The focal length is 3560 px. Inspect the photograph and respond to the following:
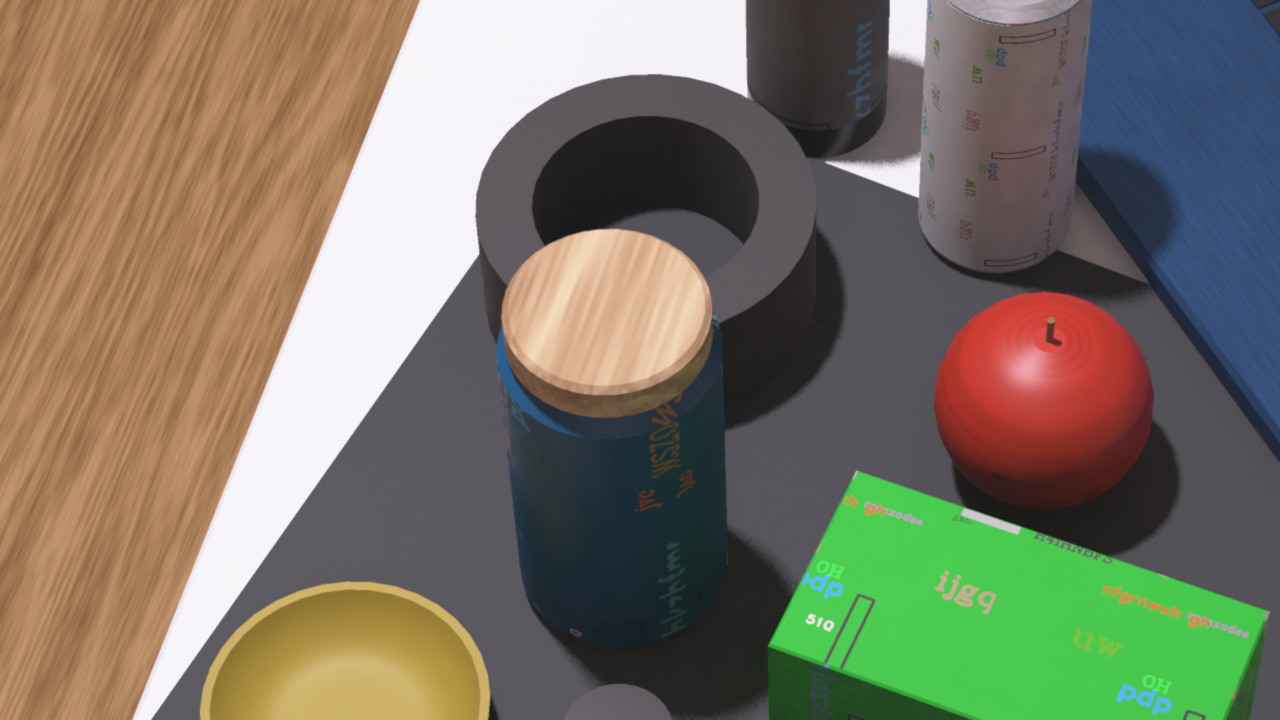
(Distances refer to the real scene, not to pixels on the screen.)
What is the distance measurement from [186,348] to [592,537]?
108.2 centimetres

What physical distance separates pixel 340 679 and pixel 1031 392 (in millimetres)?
237

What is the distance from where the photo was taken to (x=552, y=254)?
1.059 metres

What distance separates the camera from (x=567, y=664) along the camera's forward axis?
1135mm

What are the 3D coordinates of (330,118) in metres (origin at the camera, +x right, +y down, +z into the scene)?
(-0.195, -0.152, 2.239)

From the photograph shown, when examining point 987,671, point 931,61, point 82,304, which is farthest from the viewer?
point 82,304

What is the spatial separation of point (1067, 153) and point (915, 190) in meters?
0.080

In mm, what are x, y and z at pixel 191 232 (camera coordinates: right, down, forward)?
(-276, -78, 2187)

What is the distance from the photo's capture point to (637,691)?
0.966 metres

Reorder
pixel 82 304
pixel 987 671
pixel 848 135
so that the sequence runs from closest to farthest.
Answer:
pixel 987 671 < pixel 848 135 < pixel 82 304

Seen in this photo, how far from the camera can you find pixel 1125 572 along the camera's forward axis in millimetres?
1051

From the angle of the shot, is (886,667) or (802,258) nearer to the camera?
(886,667)

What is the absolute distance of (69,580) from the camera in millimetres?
2035

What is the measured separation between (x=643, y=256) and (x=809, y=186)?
0.477 ft

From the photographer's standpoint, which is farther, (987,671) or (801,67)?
(801,67)

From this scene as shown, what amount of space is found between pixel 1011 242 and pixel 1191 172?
7.5 centimetres

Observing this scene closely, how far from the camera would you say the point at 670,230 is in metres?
1.241

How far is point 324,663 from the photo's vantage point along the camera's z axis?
1.133 meters

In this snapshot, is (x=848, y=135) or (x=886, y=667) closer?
(x=886, y=667)

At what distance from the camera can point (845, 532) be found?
106.3 centimetres

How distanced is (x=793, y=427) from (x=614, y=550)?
0.122 meters

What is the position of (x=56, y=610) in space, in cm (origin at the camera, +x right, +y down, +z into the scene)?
(-33.2, 14.2, 202.2)

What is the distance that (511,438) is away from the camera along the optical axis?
1.074m
